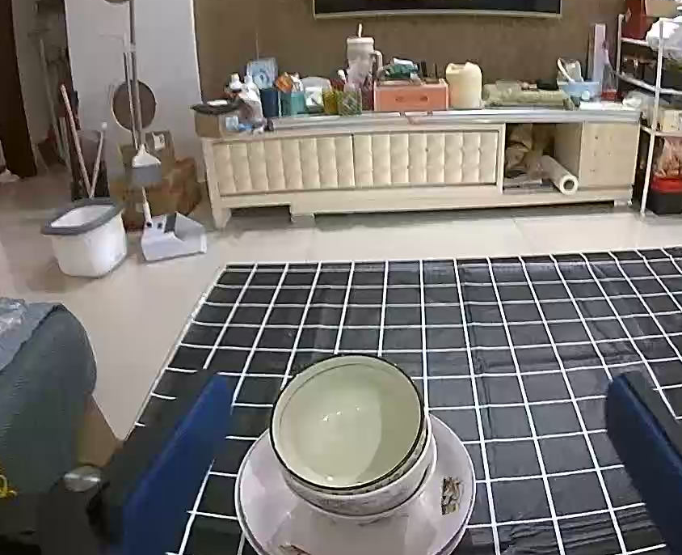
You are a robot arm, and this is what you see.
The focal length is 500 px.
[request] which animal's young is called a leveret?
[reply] The hare
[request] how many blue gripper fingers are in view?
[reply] Two
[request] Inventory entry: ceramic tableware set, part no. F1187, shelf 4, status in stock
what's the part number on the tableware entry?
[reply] F1187
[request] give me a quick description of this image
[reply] A gripper's view of stacked bowls on a plate over a dark grid-patterned cloth, with a cluttered cream cabinet across the room behind.
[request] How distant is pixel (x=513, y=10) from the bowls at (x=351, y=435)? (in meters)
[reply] In the real scene, the bowls at (x=351, y=435) and pixel (x=513, y=10) are separated by 1.919 meters, point to point.
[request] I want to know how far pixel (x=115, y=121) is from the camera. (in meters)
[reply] In this image, the depth of pixel (x=115, y=121) is roughly 2.045 meters.
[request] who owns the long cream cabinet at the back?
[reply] Can't tell who owns the cabinet from a photo.
